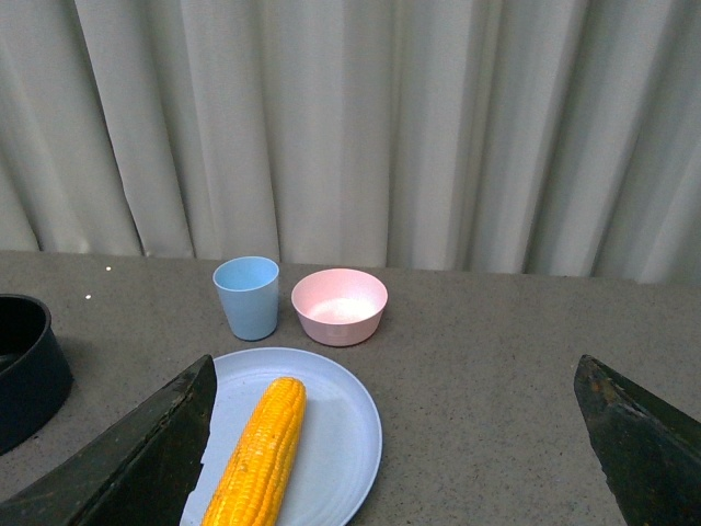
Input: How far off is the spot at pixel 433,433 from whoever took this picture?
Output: 420mm.
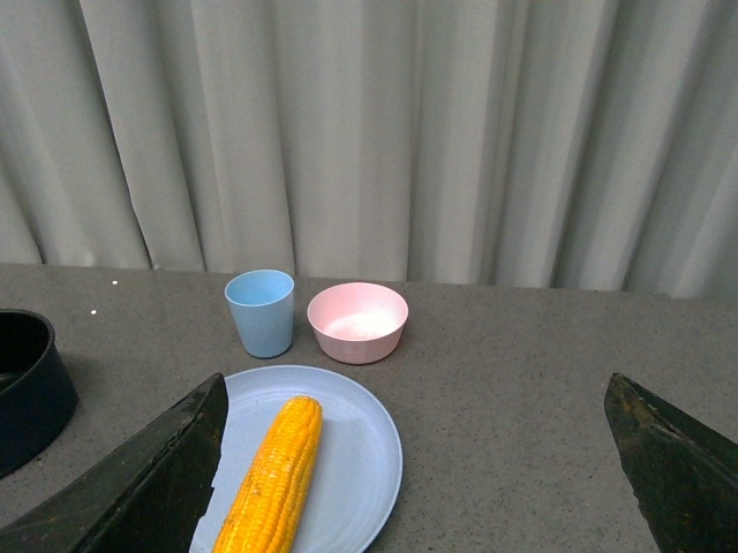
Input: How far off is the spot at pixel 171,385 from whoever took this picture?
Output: 505mm.
